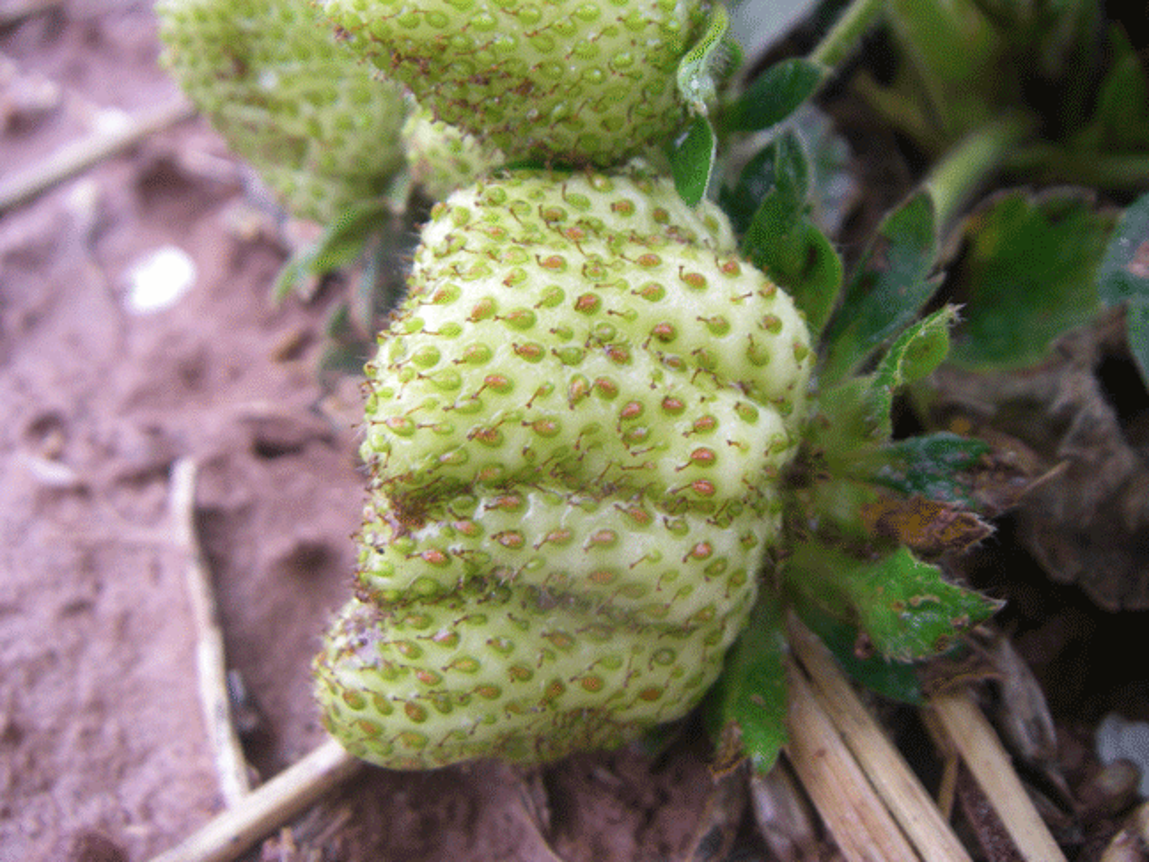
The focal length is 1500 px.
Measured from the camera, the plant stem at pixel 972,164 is 12 cm away.
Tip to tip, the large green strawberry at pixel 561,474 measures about 3 cm.
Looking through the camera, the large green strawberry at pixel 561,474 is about 8 cm away.
